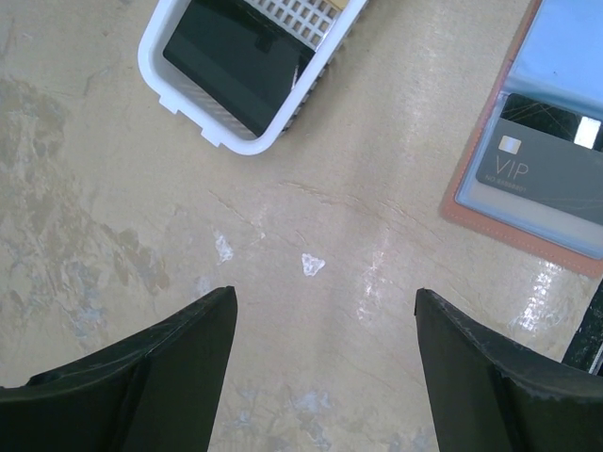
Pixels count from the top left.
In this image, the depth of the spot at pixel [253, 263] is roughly 306mm.
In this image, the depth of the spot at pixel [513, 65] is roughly 221mm.
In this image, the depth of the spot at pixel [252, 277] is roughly 308mm.
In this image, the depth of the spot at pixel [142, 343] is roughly 95mm.
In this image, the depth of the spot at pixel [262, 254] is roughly 302mm.
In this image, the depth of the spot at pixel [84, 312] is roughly 366mm.
